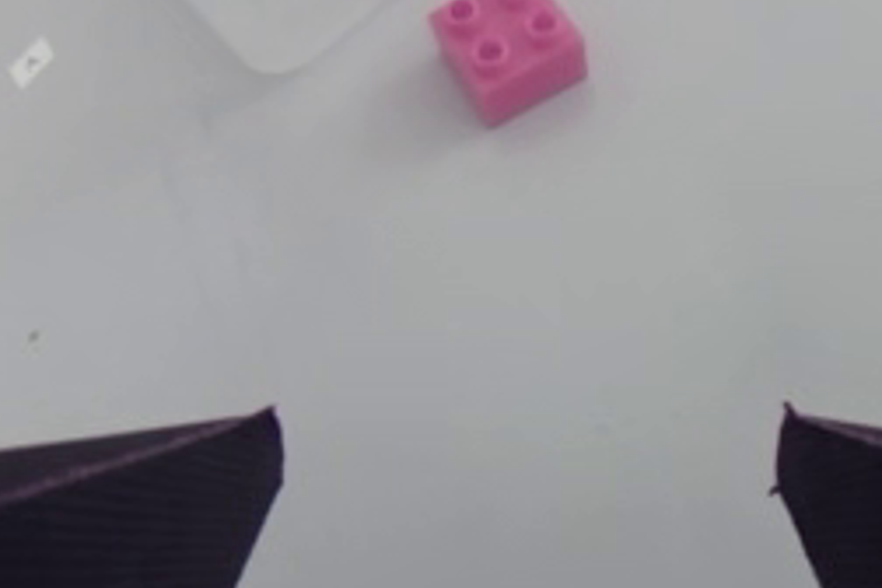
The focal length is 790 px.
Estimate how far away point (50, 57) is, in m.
0.25
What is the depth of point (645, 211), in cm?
20.3
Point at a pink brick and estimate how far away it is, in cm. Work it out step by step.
Location: (505, 43)
Endpoints: (452, 75), (565, 13)
Apparent span = √((565 - 452)² + (75 - 13)²) = 129 px
Actual span ≈ 3.4 cm
Distance = focal length × actual span / apparent span = 790 × 3.4 / 129 = 20.8 cm
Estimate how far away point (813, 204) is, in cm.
19.9
